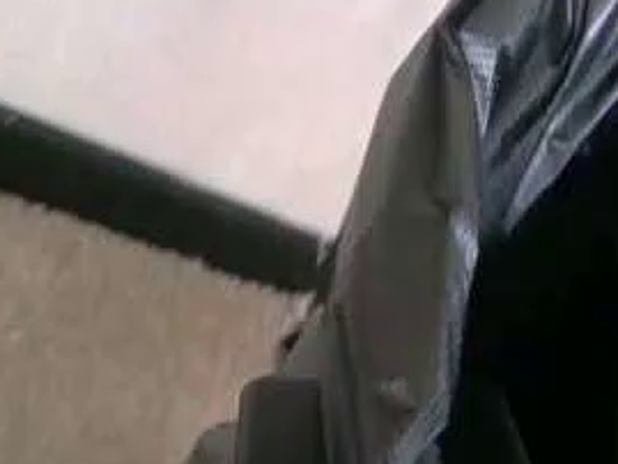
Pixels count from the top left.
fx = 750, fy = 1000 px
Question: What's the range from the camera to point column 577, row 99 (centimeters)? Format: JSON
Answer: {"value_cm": 14.9}

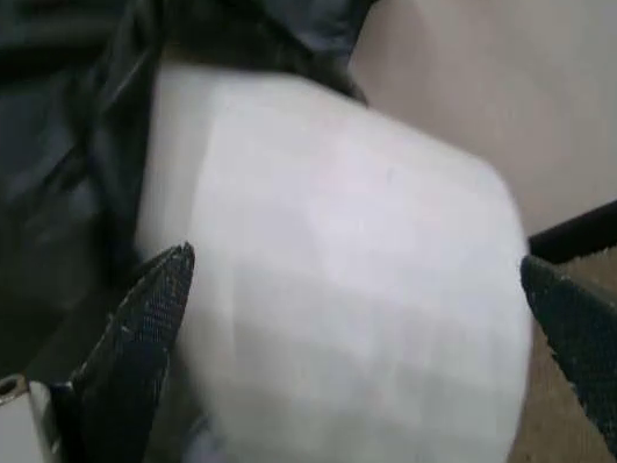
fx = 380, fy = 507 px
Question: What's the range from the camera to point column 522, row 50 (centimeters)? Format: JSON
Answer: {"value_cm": 40.1}

